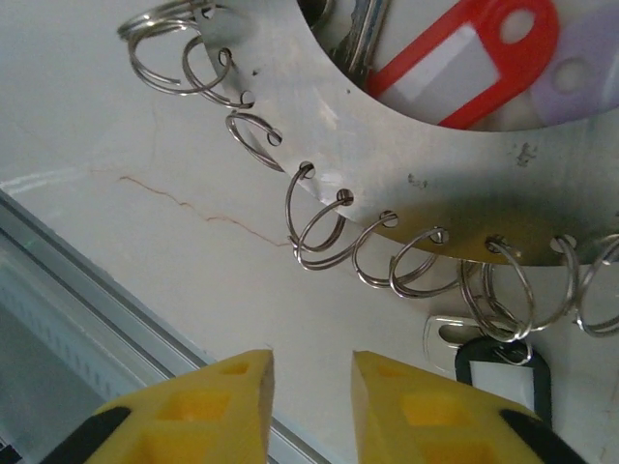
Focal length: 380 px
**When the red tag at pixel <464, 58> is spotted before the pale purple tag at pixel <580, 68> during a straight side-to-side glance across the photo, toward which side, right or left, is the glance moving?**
Right

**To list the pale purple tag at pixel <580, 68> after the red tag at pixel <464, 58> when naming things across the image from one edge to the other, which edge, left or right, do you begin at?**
Left

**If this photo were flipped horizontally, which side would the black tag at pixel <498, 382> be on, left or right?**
Left

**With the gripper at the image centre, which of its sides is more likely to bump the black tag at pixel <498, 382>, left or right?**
Right

